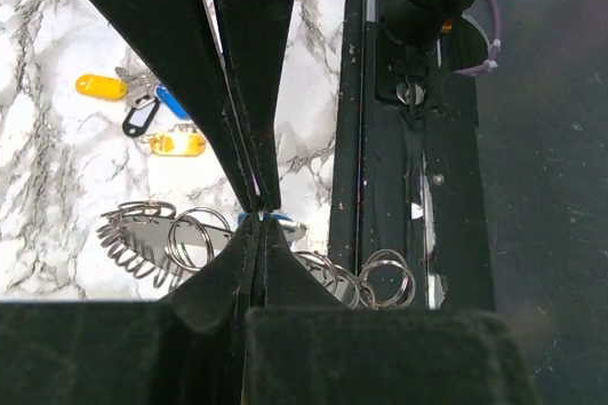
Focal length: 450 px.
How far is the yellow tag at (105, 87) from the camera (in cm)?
43.2
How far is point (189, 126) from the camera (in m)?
0.42
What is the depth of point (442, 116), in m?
0.47
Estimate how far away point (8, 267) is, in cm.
34.7
